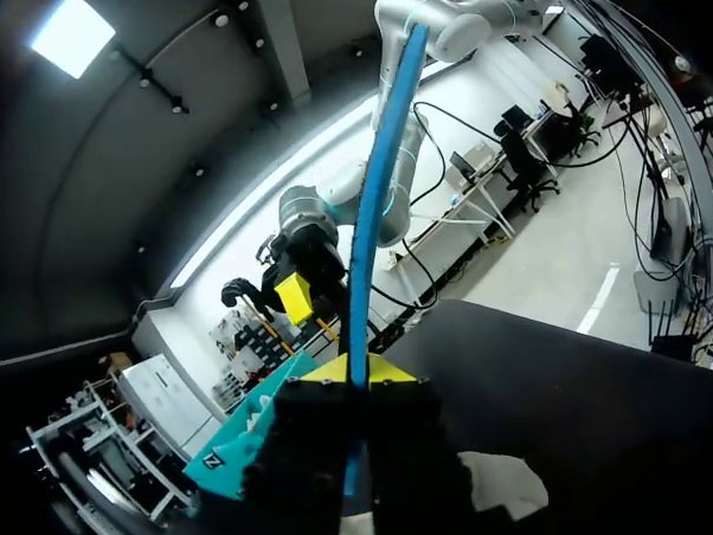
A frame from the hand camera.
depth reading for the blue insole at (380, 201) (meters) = 0.08
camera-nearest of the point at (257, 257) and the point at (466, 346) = point at (466, 346)
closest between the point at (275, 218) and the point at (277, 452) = point at (277, 452)
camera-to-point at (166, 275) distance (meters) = 2.91
